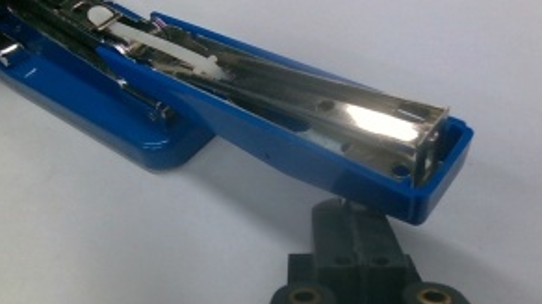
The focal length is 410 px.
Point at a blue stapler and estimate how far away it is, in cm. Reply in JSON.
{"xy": [158, 84], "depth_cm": 11.9}
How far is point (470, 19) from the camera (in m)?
0.18
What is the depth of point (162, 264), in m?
0.12
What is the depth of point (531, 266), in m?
0.11
